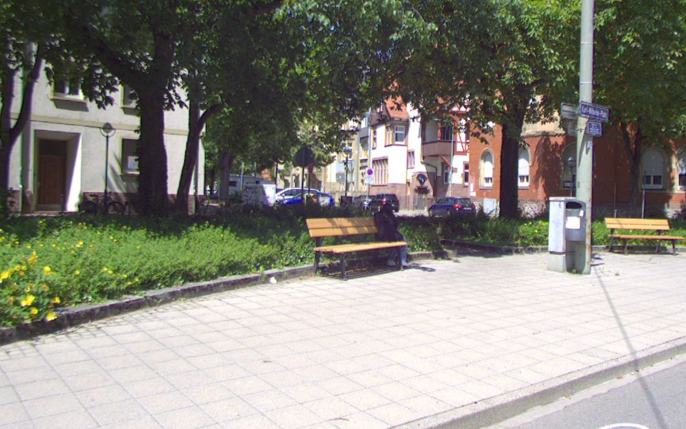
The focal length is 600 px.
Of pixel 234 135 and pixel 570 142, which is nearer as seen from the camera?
pixel 234 135

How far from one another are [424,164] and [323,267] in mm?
49513

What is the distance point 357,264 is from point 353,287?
178 cm

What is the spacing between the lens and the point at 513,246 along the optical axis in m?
13.5

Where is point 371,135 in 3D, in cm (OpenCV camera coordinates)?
(324, -847, 6635)

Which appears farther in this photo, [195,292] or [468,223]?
[468,223]

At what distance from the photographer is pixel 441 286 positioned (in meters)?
8.47

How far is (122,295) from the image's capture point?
6.23 meters

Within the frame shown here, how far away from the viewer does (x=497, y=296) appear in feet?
25.9

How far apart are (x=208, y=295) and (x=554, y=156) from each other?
32269mm

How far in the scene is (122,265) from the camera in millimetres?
6559

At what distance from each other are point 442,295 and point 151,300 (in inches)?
142

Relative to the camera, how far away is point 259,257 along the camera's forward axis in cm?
851

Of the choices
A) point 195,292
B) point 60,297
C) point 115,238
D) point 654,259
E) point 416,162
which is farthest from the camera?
point 416,162

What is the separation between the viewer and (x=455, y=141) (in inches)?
2149

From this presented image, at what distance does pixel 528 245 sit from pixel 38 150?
21441 mm

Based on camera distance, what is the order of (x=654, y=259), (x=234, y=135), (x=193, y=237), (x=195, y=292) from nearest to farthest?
1. (x=195, y=292)
2. (x=193, y=237)
3. (x=654, y=259)
4. (x=234, y=135)

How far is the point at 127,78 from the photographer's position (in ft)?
39.8

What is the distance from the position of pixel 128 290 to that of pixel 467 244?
9.92 m

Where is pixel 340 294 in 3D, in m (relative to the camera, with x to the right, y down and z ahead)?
(-0.02, 0.95, 7.42)

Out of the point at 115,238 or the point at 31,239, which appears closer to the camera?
the point at 31,239

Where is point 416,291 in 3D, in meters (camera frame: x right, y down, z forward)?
(0.99, 0.98, 7.96)

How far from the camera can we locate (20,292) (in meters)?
5.23
